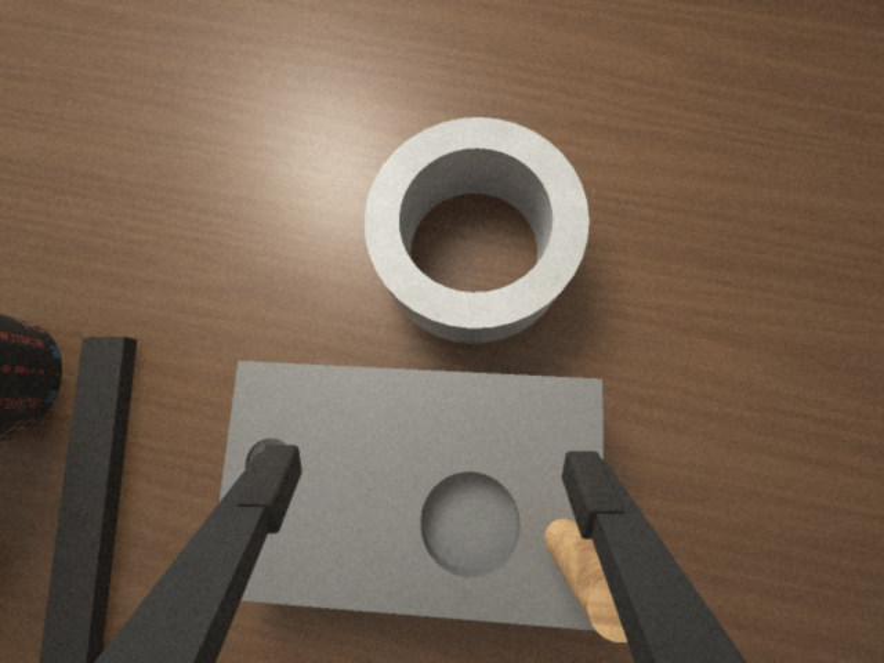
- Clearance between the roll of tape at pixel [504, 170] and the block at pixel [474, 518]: 2.1 centimetres
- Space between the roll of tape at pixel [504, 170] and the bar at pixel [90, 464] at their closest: 15.4 centimetres
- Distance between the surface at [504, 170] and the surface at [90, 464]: 27.9 centimetres
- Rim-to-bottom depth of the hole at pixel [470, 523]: 1.1 centimetres
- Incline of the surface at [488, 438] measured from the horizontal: 0°
